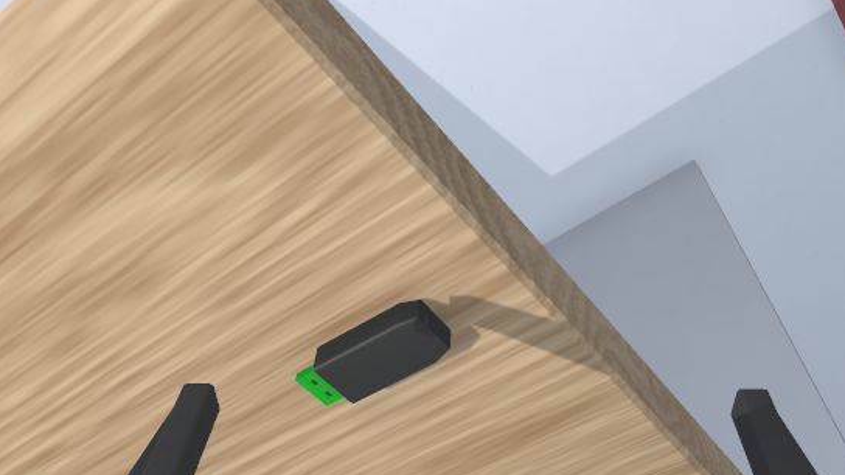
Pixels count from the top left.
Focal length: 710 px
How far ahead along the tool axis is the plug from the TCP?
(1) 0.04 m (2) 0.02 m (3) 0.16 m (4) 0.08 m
1
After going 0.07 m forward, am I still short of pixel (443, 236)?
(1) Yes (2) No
2
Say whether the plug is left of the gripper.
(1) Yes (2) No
1
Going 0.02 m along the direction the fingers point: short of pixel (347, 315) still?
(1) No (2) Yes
2
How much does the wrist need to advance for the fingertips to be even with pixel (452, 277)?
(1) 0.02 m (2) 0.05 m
2
